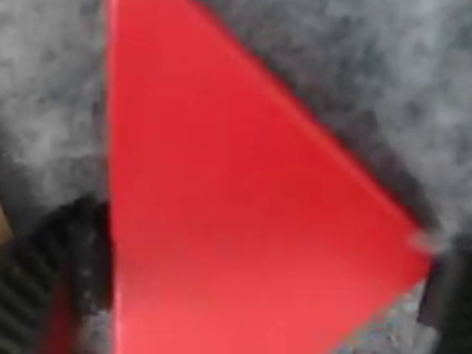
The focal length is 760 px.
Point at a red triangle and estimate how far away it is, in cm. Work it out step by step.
Position in the image: (259, 248)
Edges: (112, 214), (401, 210)
Size in pixels = √((401 - 112)² + (214 - 210)²) = 289 px
True size ≈ 4.1 cm
Depth = focal length · true size / size in pixels = 760 · 4.1 / 289 = 10.8 cm
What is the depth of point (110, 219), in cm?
11.0
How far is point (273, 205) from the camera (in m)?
0.108
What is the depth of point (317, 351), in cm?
11.6
